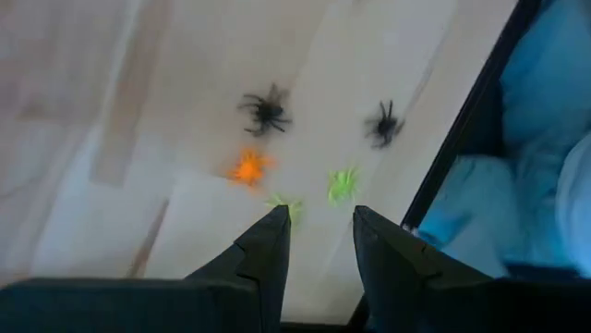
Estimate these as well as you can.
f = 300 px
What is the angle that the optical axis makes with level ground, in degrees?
Roughly 61 degrees.
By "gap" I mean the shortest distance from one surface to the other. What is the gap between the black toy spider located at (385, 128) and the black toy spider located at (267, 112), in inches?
Roughly 2.4 in.
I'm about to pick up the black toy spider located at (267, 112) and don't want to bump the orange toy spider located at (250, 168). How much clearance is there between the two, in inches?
Roughly 0.3 in.
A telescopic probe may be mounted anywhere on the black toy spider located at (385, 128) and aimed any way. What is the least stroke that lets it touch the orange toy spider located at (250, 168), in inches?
Roughly 3.0 in.
